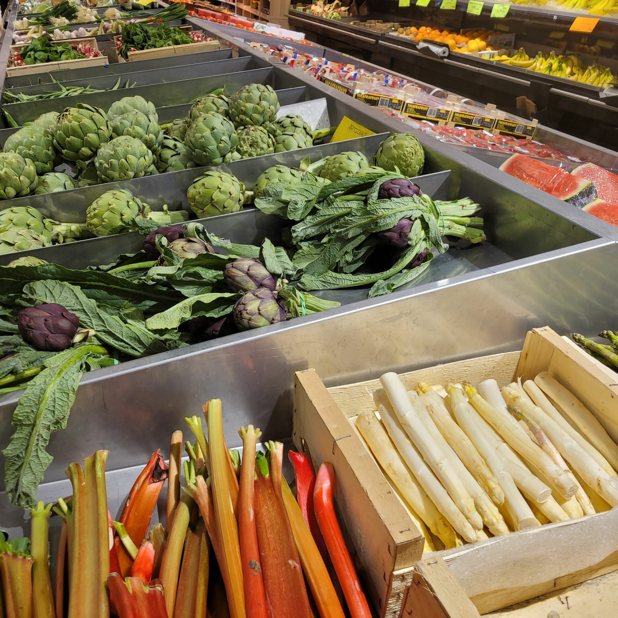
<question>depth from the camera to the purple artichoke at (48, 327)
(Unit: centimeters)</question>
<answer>Looks like 88.6 centimeters.</answer>
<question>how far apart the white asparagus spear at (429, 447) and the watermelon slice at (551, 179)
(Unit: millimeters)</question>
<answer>Roughly 761 millimeters.</answer>
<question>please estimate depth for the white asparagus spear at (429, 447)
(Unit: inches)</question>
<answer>Approximately 34.0 inches.</answer>
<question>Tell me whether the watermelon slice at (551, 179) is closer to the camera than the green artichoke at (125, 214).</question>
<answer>No</answer>
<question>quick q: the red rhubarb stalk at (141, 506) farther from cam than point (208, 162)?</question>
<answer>No</answer>
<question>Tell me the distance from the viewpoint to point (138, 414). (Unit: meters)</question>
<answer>Depth: 0.886 meters.</answer>
